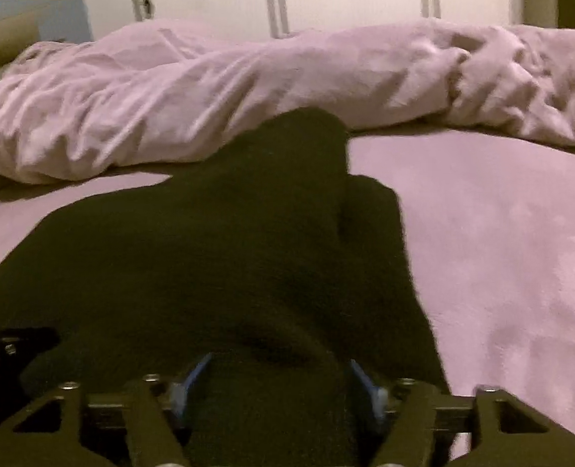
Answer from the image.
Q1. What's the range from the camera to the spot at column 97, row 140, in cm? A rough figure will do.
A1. 49 centimeters

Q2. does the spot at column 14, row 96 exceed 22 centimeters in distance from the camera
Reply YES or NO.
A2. YES

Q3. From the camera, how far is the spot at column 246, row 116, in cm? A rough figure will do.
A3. 47 centimeters

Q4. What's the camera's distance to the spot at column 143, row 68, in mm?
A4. 741 millimeters

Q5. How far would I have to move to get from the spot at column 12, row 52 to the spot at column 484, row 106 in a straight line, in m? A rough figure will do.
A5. 1.78 meters

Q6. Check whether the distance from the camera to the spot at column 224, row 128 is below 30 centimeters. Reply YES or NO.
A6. NO

